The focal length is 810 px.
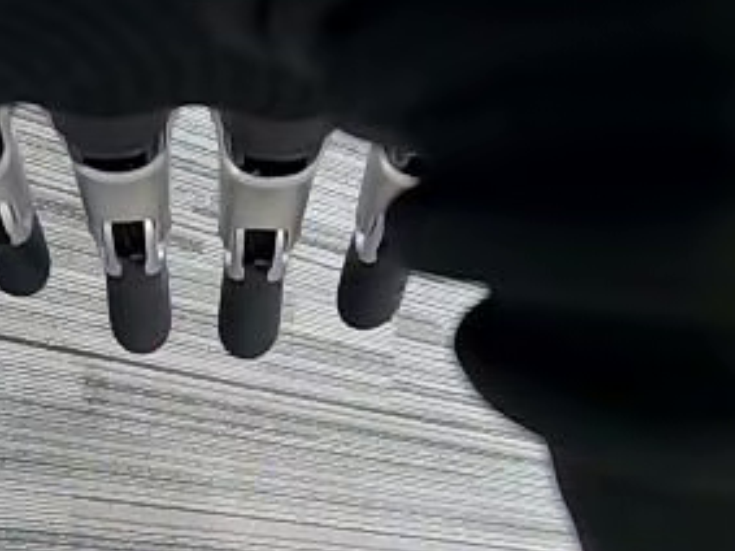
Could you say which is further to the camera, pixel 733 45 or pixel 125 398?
pixel 125 398

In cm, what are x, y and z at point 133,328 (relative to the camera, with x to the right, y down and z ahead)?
(-7.1, 1.5, 24.5)

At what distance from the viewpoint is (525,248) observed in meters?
0.05

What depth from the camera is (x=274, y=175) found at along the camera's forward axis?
147 millimetres

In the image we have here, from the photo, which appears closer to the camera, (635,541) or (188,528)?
(635,541)

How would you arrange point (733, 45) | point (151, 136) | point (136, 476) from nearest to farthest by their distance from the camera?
point (733, 45) → point (151, 136) → point (136, 476)

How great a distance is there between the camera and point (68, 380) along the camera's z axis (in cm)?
54.5

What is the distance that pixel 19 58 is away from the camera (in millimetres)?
66

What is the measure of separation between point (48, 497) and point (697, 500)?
1.778ft

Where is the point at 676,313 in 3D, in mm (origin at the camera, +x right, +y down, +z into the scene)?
(17, 3, 51)

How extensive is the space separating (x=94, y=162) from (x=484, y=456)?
71.3 cm

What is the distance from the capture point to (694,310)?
0.05 m

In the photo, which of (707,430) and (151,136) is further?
(151,136)

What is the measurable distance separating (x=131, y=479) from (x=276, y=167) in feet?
1.55

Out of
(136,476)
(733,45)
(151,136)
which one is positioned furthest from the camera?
(136,476)

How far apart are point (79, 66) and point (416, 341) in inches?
27.58

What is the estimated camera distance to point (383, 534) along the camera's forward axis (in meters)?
0.70

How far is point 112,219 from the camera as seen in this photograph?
160 mm

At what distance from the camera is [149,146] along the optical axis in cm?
12.7

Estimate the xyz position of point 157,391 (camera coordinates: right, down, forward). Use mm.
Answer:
(-155, 83, 587)

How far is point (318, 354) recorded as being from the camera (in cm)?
68.7

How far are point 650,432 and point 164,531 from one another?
0.57 meters

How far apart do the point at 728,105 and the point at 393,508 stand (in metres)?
0.70
